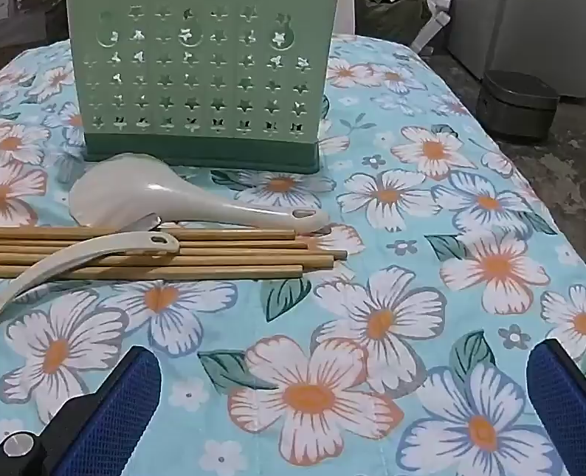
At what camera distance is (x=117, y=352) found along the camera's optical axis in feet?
0.647

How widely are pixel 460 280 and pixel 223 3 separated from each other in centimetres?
21.7

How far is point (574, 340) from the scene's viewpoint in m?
0.209

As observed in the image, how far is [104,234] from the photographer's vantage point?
0.821 feet

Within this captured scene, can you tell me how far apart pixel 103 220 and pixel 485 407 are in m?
0.233

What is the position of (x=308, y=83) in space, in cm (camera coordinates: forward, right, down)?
(28.6, 0.9, -10.1)

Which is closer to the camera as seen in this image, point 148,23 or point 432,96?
point 148,23

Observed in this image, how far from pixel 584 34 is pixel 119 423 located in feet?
7.483

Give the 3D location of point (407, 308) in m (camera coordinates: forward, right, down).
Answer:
(0.228, 0.059, 0.037)

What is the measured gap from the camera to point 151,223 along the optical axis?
25.9 centimetres

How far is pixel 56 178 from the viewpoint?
294 mm

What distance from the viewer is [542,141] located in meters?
1.500

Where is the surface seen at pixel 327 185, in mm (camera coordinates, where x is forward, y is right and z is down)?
(310, 23, -36)

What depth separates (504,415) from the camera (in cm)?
17.8

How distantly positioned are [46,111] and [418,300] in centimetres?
35.1

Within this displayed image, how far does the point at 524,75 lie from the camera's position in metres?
1.490

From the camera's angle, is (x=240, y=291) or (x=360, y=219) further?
(x=360, y=219)

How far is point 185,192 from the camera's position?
0.889 ft

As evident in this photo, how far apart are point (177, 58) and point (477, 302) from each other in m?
0.237

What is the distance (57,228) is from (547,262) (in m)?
0.306

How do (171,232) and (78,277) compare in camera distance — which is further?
(171,232)

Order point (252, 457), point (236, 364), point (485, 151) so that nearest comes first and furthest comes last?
1. point (252, 457)
2. point (236, 364)
3. point (485, 151)

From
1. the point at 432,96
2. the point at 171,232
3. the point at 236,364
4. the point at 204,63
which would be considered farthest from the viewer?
the point at 432,96
